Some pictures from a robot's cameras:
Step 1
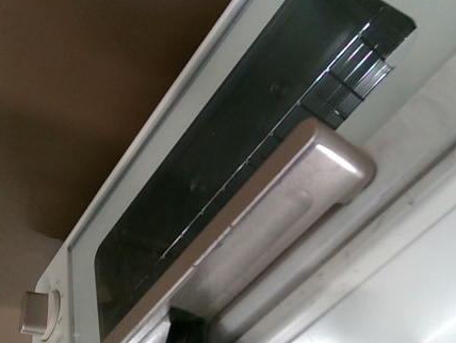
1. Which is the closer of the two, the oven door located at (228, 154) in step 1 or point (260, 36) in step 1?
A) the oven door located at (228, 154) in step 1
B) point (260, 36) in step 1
B
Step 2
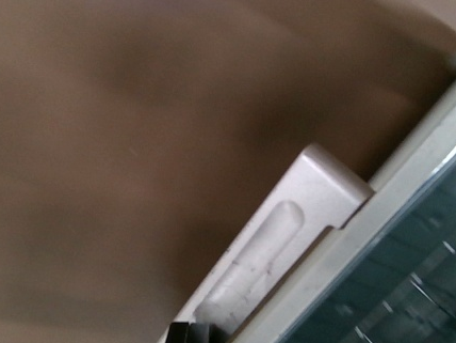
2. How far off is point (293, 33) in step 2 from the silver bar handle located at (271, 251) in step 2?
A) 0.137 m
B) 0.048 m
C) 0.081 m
A
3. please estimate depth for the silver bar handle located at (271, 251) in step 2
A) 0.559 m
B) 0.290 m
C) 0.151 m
C
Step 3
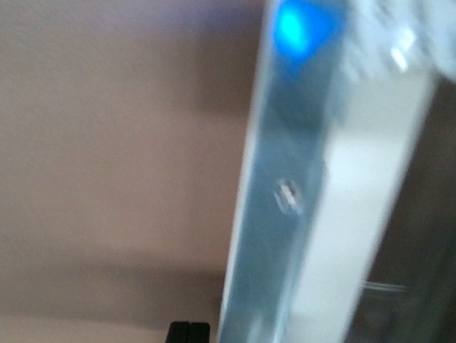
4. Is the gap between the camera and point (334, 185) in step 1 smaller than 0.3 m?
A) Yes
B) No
A
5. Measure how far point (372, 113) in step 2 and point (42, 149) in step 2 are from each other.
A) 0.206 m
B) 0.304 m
A
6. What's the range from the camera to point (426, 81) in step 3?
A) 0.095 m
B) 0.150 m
A
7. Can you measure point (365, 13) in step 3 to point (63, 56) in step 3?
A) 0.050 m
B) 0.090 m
B
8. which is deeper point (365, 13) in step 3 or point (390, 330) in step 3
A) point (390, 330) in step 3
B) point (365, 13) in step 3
A
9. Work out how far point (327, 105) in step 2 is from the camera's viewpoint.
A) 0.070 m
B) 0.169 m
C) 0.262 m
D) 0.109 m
C
